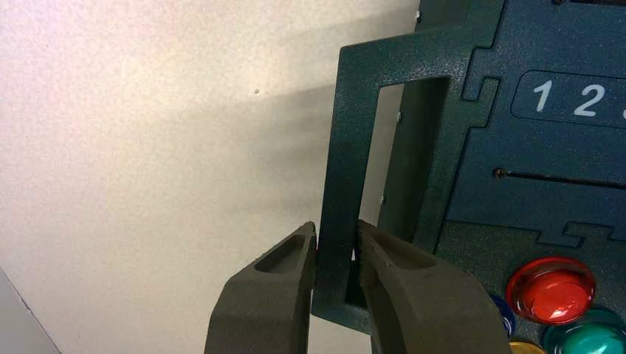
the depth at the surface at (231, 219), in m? 0.230 m.
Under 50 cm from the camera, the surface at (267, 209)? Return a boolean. True
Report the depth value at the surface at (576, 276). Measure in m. 0.124 m.
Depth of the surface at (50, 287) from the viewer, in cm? 27.8 cm.
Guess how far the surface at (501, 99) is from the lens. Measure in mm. 105 mm.
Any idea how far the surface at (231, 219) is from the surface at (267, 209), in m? 0.029 m.
